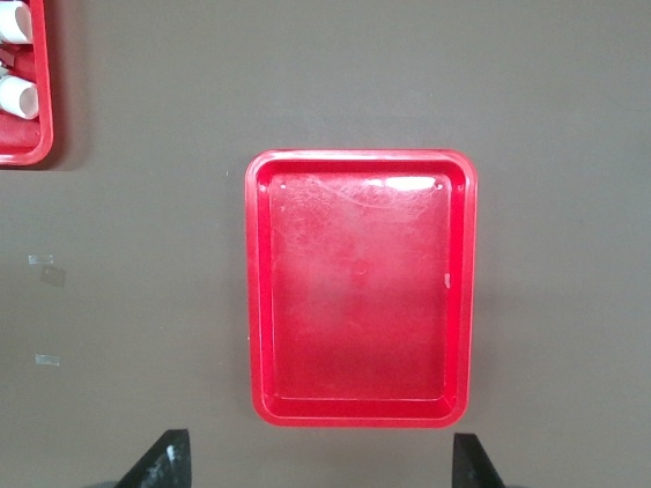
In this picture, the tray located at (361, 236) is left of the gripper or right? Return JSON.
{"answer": "right"}
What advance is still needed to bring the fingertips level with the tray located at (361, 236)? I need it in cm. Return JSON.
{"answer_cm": 39.5}
